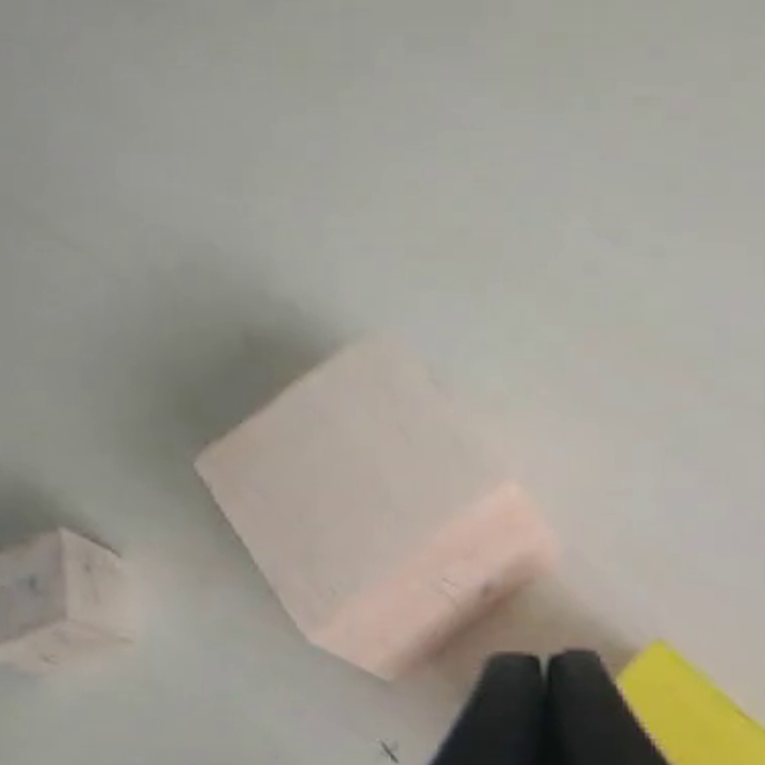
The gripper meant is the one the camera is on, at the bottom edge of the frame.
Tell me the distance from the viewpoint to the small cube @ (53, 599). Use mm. 374 mm
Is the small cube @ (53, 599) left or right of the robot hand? Left
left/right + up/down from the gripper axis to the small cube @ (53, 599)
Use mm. 176 mm left, 109 mm down
